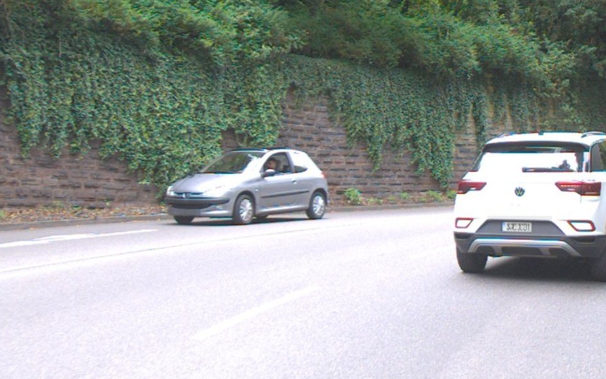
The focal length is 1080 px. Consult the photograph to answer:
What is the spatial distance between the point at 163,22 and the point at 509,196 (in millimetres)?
14639

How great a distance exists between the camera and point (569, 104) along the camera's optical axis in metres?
37.1

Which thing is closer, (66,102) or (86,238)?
(86,238)

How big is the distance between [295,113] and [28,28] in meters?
8.24

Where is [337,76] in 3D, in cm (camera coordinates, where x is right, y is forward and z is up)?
(94, 2868, 289)

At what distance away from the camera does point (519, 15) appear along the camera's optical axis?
131 ft

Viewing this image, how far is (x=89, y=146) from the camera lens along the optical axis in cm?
2230

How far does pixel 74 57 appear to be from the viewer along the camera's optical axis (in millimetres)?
22001

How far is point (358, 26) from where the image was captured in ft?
99.8

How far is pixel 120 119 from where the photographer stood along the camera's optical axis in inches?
909

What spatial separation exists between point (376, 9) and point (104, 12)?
13635mm

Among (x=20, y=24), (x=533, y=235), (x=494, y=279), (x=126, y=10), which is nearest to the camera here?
(x=533, y=235)

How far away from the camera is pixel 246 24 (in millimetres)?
26338

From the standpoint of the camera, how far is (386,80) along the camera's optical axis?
29979 millimetres

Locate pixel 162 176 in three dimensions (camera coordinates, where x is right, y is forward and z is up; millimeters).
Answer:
(-3092, 24002, 278)

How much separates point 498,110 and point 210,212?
16053 millimetres

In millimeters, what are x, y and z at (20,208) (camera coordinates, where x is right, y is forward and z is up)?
(-5424, 20982, -326)

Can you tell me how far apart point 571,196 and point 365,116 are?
60.6ft

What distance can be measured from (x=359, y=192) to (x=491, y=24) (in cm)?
957

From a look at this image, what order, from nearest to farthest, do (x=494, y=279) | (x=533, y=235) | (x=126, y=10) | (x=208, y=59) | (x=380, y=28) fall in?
(x=533, y=235) → (x=494, y=279) → (x=126, y=10) → (x=208, y=59) → (x=380, y=28)

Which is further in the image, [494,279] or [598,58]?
[598,58]

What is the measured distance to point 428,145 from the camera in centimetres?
3120
